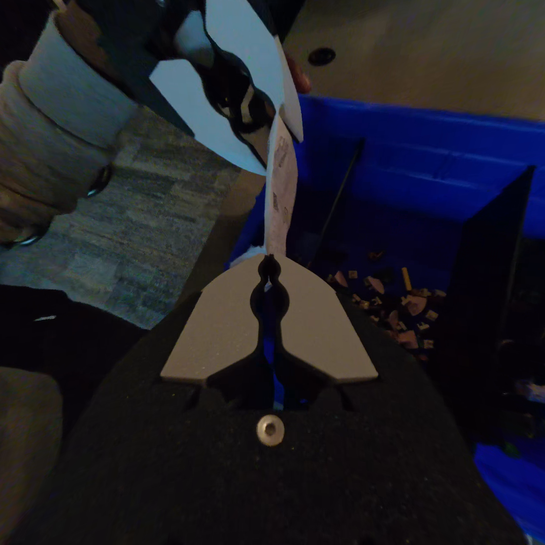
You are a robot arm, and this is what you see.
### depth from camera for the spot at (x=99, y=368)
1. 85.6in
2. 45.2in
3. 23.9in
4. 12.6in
4

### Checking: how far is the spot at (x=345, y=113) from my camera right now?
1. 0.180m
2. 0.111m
1

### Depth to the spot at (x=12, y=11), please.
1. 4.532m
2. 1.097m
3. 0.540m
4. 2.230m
2

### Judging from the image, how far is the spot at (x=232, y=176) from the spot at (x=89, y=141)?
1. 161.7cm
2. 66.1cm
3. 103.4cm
3

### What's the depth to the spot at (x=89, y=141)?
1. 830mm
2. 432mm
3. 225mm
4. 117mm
3

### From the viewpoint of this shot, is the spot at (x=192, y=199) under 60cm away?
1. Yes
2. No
2

